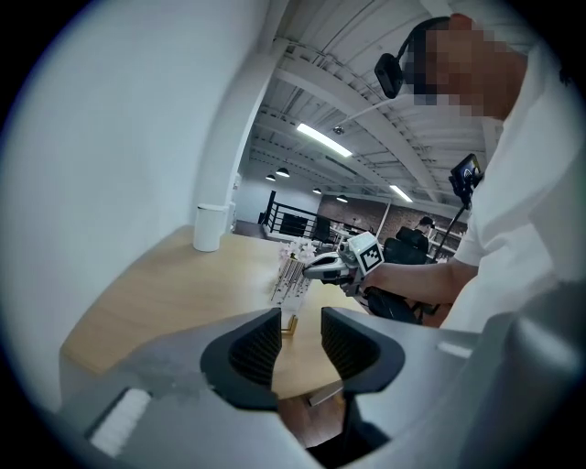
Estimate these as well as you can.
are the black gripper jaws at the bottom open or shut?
open
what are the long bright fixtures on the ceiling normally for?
They light up the room.
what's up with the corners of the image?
dark, from fisheye vignetting
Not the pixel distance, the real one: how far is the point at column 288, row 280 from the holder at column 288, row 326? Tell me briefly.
Best guess: 0.5 feet.
